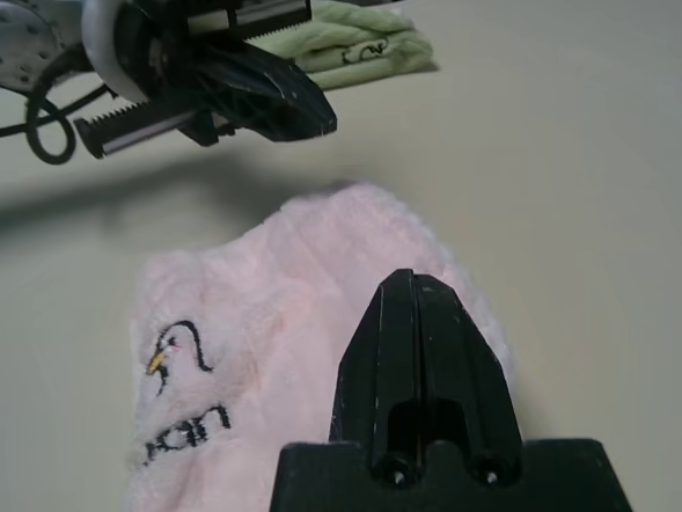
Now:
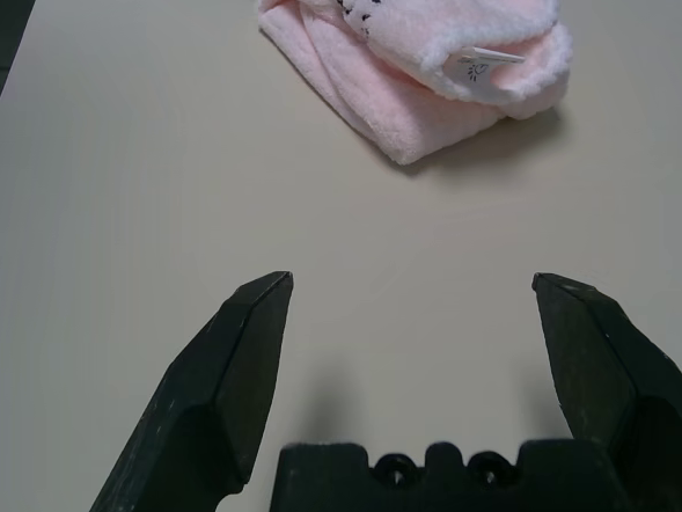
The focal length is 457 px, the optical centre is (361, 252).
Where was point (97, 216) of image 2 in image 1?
out of view
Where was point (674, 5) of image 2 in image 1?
[599, 161]
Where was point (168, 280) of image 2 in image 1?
out of view
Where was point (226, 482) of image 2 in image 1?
on the gripper
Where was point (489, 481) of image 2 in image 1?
on the gripper
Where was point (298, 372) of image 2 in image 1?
out of view
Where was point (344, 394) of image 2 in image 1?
out of view
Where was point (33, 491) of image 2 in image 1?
out of view
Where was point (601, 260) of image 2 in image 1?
out of view
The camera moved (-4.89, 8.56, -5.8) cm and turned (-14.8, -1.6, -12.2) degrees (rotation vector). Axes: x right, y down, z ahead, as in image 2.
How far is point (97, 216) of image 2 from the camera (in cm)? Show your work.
In image 1: out of view, so can't triangulate
Estimated depth ≈ 18.5 cm
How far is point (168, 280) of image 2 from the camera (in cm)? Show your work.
In image 1: out of view, so can't triangulate
Estimated depth ≈ 17.2 cm
